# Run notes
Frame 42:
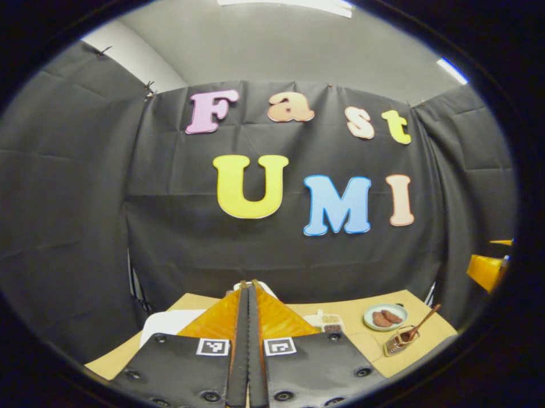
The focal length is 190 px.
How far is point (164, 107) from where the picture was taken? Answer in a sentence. The camera is 33.3 inches from point (164, 107).
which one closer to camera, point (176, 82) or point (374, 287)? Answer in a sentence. It's point (374, 287).
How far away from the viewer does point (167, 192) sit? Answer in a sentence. I'd say 32.3 inches.
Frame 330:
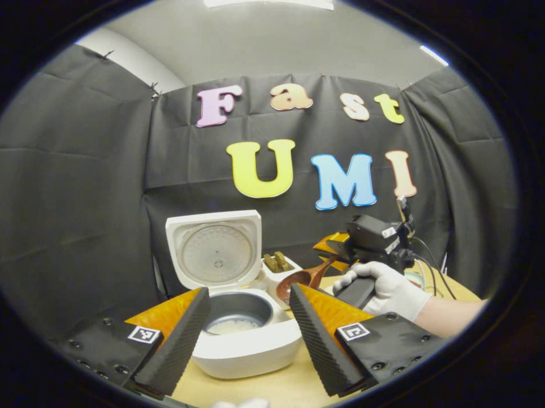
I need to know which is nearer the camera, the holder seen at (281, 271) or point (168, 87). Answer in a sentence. The holder seen at (281, 271) is closer to the camera.
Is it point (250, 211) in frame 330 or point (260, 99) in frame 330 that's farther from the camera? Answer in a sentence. Point (260, 99) in frame 330 is the farther one.
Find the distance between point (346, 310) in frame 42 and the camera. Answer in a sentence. Its depth is about 26.6 inches.
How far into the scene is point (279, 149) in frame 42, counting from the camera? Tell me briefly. Around 34.4 inches.
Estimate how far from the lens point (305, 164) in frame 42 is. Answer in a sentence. That's 34.5 inches.
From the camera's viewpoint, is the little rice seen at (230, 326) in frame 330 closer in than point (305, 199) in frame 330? yes
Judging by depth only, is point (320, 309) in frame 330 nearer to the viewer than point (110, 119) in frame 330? yes
